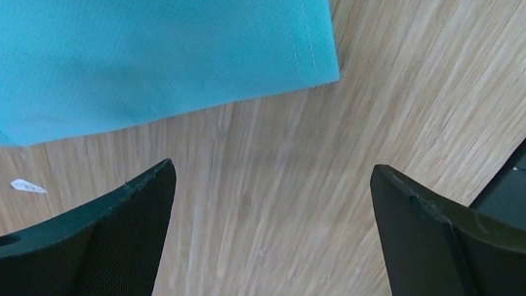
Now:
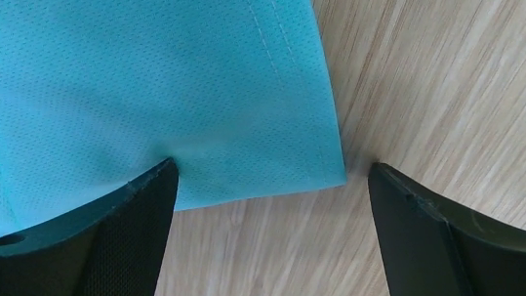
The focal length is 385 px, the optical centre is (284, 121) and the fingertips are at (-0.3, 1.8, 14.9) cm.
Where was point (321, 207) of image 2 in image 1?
[311, 111]
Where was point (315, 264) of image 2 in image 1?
[305, 177]
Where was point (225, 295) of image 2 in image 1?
[213, 213]
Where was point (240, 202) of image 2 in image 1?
[226, 106]
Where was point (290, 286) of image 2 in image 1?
[279, 203]
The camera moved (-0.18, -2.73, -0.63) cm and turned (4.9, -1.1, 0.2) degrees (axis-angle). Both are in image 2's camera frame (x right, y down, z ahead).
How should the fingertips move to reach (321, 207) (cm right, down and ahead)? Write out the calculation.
In image 1: (311, 111)
Lens distortion: small
With the camera's turn undone = (311, 111) rotated by (-4.9, 1.1, -0.2) degrees = (319, 144)
Shift in y = 144 - 207 = -63 px
Pixels from centre = 144 - 121 = 23 px
Depth = (focal length * move down - pixels from centre * move ahead) / shift = (385 * (-2.73) - 23 * (-0.63)) / (-63) = (-1051.05 - (-14.49)) / (-63) = -1036.56 / (-63) = 16.5 cm
Right of the camera = (x - centre x) * depth / focal length = (321 - 284) * 16.5 / 385 = 1.6 cm
Down from the camera = (y - centre y) * depth / focal length = (207 - 121) * 16.5 / 385 = 3.7 cm
From the fingertips = (right, down, depth) - fingertips = (1.6, 3.7, 16.5) - (-0.3, 1.8, 14.9) = (1.9, 1.9, 1.6) cm
Between the fingers? no
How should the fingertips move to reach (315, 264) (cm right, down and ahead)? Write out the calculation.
In image 1: (305, 177)
Lens distortion: small
With the camera's turn undone = (305, 177) rotated by (-4.9, 1.1, -0.2) degrees = (313, 211)
Shift in y = 211 - 264 = -53 px
Pixels from centre = 211 - 121 = 90 px
Depth = (focal length * move down - pixels from centre * move ahead) / shift = (385 * (-2.73) - 90 * (-0.63)) / (-53) = (-1051.05 - (-56.7)) / (-53) = -994.35 / (-53) = 18.8 cm
Right of the camera = (x - centre x) * depth / focal length = (315 - 284) * 18.8 / 385 = 1.5 cm
Down from the camera = (y - centre y) * depth / focal length = (264 - 121) * 18.8 / 385 = 7.0 cm
From the fingertips = (right, down, depth) - fingertips = (1.5, 7.0, 18.8) - (-0.3, 1.8, 14.9) = (1.8, 5.2, 3.9) cm
Between the fingers? no
